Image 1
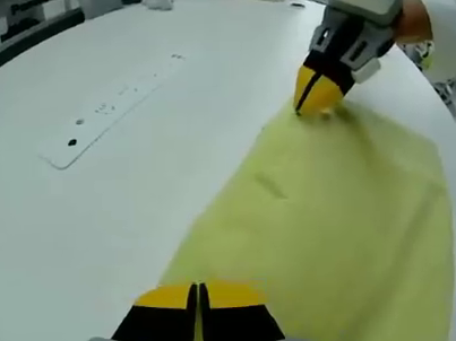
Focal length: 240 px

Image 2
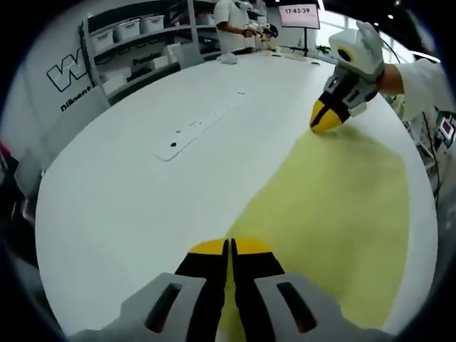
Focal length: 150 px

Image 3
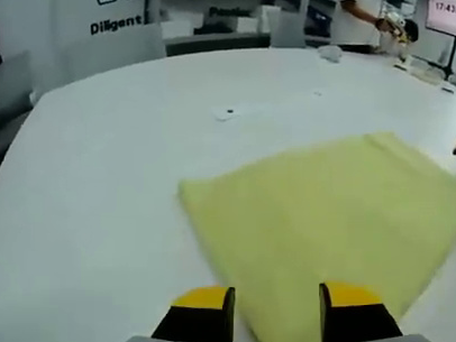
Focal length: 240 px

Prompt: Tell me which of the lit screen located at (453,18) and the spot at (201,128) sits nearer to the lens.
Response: the spot at (201,128)

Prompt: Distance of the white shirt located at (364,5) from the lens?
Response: about 108.2 cm

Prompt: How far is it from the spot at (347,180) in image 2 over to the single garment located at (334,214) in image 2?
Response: about 5.8 cm

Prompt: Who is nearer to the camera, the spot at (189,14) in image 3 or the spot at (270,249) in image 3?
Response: the spot at (270,249) in image 3

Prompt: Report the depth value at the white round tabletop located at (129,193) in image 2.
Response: about 17.1 cm

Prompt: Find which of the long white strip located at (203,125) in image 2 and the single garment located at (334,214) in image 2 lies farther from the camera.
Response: the long white strip

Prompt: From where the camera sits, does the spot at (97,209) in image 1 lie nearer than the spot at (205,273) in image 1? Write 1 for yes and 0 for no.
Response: 0

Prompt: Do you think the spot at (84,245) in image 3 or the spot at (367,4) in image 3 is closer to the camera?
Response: the spot at (84,245) in image 3

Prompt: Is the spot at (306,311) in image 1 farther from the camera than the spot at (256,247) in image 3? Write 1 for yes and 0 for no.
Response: 0

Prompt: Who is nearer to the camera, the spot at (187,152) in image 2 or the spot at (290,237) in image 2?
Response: the spot at (290,237) in image 2

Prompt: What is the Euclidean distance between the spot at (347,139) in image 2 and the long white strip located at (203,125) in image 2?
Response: about 25.9 cm

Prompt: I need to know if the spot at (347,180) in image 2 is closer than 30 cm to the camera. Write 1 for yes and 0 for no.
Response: 1

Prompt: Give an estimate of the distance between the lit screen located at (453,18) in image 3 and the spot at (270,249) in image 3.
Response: about 222.8 cm

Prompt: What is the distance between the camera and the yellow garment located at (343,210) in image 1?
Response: about 17.3 cm

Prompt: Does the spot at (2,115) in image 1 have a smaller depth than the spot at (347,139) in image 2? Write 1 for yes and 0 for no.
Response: 0

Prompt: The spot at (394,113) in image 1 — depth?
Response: about 30.2 cm

